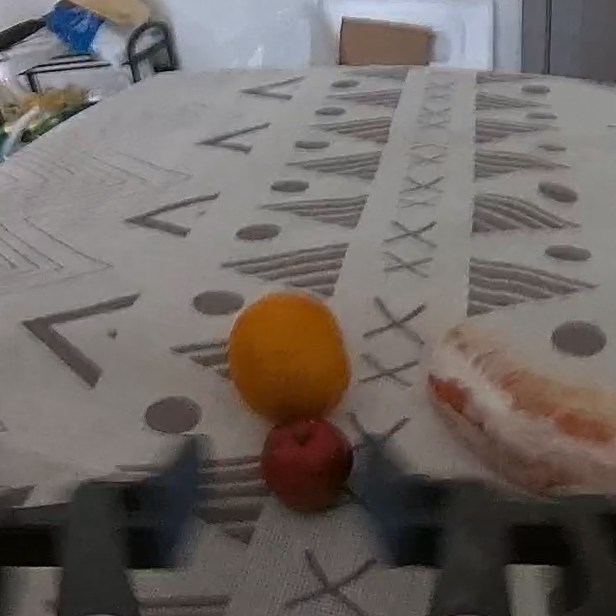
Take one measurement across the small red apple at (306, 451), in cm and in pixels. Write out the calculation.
True span ≈ 2.4 cm
Edge pixels: (306, 420), (306, 510)
Span in the image = 510 - 420 = 90 px
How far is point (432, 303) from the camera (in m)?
0.214
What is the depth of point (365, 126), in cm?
33.9
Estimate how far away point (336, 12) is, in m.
1.518
